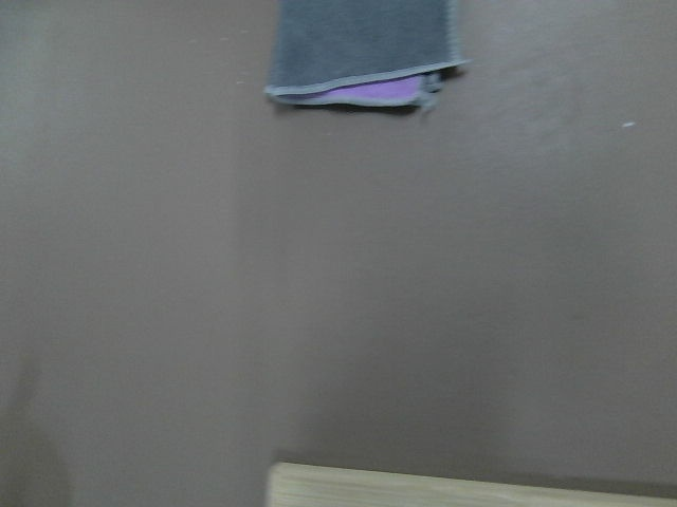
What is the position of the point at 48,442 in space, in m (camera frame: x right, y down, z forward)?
(-0.219, 0.143, 0.365)

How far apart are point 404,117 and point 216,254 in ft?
0.548

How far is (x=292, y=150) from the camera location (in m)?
0.359

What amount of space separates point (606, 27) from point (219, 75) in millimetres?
277

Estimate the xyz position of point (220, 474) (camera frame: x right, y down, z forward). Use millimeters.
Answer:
(-82, 153, 334)

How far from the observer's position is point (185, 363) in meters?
0.352

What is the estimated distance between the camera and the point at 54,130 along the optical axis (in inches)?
16.17

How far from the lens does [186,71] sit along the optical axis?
391mm

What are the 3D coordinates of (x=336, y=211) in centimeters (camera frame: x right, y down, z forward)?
(-0.2, -2.8, 34.4)

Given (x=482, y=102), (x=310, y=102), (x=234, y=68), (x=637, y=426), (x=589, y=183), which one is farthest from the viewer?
(x=234, y=68)

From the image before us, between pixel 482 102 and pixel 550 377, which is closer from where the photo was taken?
pixel 550 377

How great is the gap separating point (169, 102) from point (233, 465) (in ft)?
0.911

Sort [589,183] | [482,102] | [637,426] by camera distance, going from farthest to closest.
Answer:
[482,102], [589,183], [637,426]

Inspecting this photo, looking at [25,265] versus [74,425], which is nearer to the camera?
[74,425]

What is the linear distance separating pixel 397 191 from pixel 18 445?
0.342 m

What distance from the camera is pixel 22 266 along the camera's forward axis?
15.47 inches

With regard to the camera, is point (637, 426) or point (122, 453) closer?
point (637, 426)

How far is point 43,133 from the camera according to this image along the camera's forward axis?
1.352 ft

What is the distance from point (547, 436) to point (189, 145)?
32.0 centimetres

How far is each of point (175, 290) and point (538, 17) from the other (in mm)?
321

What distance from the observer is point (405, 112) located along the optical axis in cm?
34.3

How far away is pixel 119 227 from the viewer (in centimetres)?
38.0

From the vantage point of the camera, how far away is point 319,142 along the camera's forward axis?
0.355 meters
